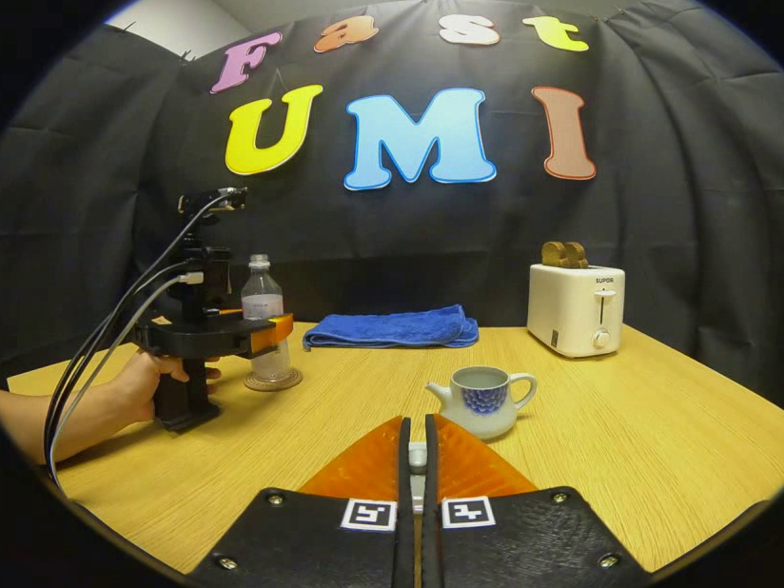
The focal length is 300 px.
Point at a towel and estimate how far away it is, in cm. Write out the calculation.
Pixel: (394, 327)
Edges: (314, 328), (476, 326)
Apparent size = √((476 − 314)² + (328 − 326)²) = 162 px
Physical size ≈ 33.3 cm
Depth = focal length × physical size / apparent size = 300 × 33.3 / 162 = 61.7 cm
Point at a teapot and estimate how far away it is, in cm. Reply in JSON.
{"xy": [484, 399], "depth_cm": 24.9}
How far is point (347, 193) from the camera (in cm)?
66.8
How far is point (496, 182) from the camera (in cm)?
63.4
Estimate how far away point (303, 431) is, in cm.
27.0
